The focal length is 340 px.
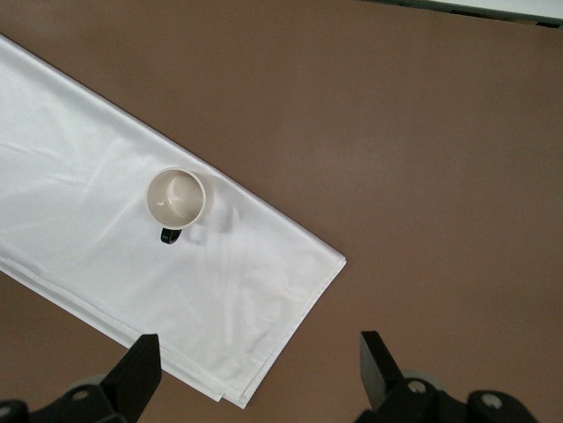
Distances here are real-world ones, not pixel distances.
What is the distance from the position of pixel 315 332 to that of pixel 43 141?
0.592 meters

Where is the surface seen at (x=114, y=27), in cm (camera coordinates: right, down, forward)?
(-29.2, -31.9, 58.2)

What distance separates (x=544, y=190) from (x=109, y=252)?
78.2 centimetres

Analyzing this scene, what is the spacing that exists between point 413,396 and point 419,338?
58.6cm

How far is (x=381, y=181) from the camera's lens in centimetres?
59.8

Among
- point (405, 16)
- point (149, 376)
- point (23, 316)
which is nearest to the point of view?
point (149, 376)

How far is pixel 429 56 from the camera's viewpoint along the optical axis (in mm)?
582

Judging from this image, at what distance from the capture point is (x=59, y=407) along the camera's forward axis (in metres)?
0.098

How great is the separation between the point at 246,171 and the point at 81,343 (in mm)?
437

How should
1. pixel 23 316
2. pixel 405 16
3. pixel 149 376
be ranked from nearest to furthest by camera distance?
pixel 149 376 → pixel 405 16 → pixel 23 316

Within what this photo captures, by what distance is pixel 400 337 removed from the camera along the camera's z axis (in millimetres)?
618

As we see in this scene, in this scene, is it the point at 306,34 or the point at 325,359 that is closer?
the point at 306,34

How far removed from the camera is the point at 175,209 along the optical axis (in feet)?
1.964

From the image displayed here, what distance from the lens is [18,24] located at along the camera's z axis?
58.3 cm

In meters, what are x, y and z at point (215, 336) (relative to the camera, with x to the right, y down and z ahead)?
(-0.123, 0.224, 0.619)

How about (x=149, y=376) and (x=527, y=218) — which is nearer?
(x=149, y=376)

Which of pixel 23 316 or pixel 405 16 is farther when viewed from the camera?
pixel 23 316

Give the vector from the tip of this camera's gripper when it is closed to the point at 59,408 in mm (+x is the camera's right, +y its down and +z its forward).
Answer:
(-54, -3, -66)

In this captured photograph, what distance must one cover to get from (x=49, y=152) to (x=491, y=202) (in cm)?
78.7

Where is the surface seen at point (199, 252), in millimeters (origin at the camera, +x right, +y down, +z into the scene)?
(-151, 71, 608)

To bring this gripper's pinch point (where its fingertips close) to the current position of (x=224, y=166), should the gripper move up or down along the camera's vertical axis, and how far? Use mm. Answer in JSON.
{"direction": "up", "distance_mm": 140}

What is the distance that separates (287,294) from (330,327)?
0.327ft

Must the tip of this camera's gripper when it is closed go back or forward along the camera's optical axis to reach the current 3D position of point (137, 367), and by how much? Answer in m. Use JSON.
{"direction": "back", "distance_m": 0.039}

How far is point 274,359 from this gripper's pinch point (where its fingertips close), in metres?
0.503

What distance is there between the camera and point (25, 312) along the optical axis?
61.4 centimetres

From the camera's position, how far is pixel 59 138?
0.594 metres

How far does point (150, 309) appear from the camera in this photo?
2.019 ft
